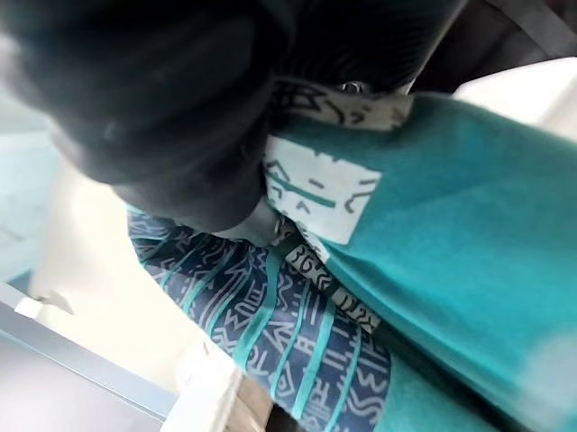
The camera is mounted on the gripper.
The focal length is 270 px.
[INFO] depth to the surface at [553, 416]: 8.1 cm
[INFO] the surface at [537, 177] camera depth: 6.4 cm
[INFO] camera range to the surface at [556, 355]: 6.9 cm
[INFO] true distance the surface at [553, 416] to the surface at [217, 192]: 12.4 cm
